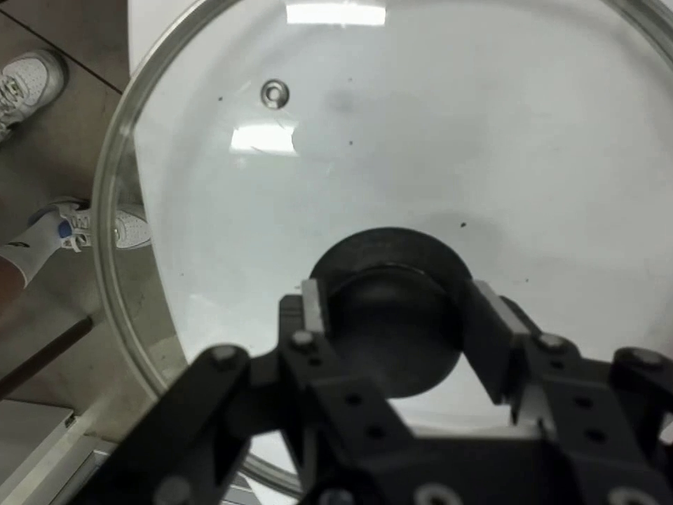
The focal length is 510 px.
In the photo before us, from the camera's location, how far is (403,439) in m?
0.09

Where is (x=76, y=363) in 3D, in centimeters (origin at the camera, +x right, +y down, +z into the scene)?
(-73.5, 31.4, 140.1)

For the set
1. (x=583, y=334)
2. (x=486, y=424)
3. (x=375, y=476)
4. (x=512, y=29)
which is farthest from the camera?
(x=486, y=424)

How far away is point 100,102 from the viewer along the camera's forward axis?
3.446 ft

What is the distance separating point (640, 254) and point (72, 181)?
3.917 feet

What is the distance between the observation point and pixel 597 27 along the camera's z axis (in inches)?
7.24

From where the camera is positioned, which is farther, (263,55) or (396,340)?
(263,55)

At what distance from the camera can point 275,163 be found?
228 millimetres

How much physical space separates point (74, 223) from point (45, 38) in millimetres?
381

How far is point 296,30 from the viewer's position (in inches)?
7.96

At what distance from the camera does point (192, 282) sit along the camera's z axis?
263mm

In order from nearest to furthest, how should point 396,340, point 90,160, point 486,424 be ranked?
point 396,340 < point 486,424 < point 90,160

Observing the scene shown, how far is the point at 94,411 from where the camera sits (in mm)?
1461

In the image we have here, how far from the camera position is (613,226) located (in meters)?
0.20

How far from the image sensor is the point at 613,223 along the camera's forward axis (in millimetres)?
204

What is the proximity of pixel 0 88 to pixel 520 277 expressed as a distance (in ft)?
3.61

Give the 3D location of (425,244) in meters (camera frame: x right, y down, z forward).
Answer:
(0.029, -0.003, 0.173)

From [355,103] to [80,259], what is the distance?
4.016ft

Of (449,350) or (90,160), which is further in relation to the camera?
(90,160)

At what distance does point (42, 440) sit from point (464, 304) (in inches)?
60.75

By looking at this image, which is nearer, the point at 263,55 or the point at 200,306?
the point at 263,55

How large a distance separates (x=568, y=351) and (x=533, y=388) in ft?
0.06

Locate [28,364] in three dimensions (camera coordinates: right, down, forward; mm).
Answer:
(-722, 263, 1154)
